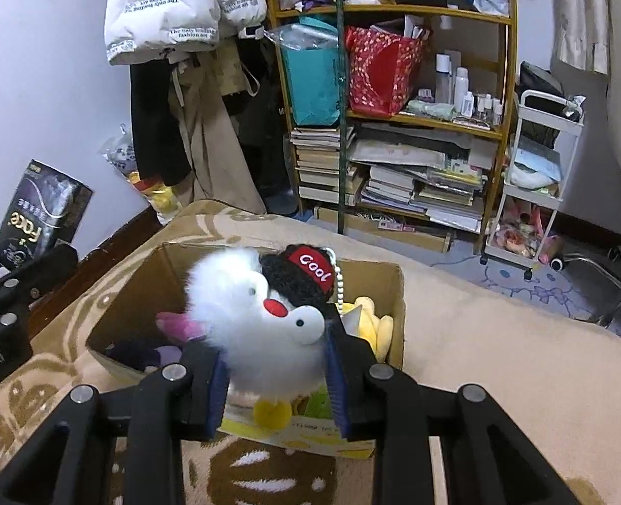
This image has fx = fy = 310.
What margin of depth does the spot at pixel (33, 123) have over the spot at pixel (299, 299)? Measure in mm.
approximately 563 mm
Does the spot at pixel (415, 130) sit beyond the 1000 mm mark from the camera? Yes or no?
no
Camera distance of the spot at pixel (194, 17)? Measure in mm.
approximately 535 mm
